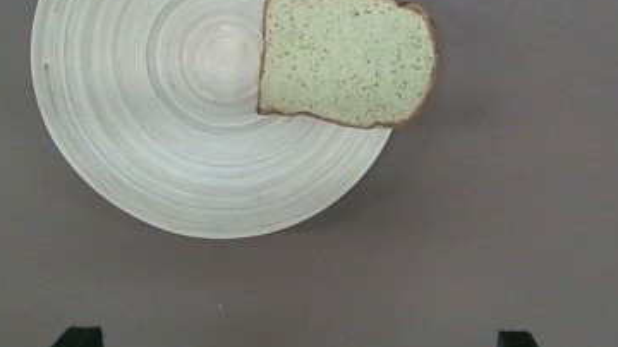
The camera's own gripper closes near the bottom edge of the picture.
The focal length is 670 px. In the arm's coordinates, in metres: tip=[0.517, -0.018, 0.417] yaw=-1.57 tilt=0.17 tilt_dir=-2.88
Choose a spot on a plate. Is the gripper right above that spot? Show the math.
Plate: at (119, 85)
Where the gripper would land: (311, 52)
Error right in the picture ≈ -0.161 m
Error up in the picture ≈ -0.027 m
Picture right, in the arm's axes = (cos(yaw), sin(yaw)) = (cos(-1.57), sin(-1.57)) = (0.001, -1.000)
Picture up, in the arm's axes = (-sin(yaw), cos(yaw)) = (1.000, 0.001)
Move = error right × picture right + error up × picture up = -0.161 × (0.001, -1.000) + (-0.027) × (1.000, 0.001) = (-0.027, 0.161) m
Target = tip + move = (0.517, -0.018) + (-0.027, 0.161) = (0.490, 0.143) m
Distance to move = √((-0.027)² + 0.161²) = 0.163 m
Lined up (within 0.02 m)? 0.163 ≥ 0.02, so no
